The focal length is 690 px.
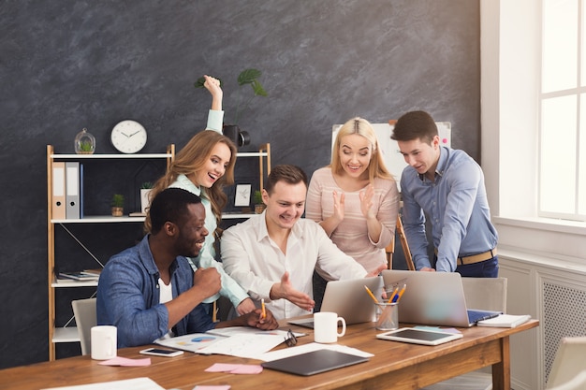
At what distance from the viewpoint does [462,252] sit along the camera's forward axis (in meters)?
3.40

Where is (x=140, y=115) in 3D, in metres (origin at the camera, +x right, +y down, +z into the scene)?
(-1.02, -0.53, 4.62)

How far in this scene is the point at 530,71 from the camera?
4719 millimetres

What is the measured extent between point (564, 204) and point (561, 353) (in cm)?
293

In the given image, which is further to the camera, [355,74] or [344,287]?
[355,74]

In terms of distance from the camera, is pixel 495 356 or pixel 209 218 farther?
pixel 209 218

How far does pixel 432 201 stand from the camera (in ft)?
10.9

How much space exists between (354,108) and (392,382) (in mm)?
3155

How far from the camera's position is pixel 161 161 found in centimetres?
466

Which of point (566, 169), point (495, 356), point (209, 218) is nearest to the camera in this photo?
point (495, 356)

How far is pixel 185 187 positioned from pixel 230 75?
6.31ft

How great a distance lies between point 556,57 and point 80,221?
326 cm

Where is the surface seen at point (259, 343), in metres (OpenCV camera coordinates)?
(-0.11, 0.48, 2.22)

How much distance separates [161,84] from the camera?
4.65 m

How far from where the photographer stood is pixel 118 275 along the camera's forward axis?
2262 mm

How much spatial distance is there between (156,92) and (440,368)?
3.06 m

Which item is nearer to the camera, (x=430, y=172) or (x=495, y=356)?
(x=495, y=356)

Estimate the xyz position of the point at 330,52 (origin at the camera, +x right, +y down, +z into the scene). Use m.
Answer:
(0.27, -1.01, 4.92)

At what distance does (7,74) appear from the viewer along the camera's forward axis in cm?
443

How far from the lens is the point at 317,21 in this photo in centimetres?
490

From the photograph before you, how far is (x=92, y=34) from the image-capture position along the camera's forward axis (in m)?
4.55

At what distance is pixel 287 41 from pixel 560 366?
3.51 metres

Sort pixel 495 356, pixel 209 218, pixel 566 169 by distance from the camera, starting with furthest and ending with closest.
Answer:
pixel 566 169 > pixel 209 218 > pixel 495 356
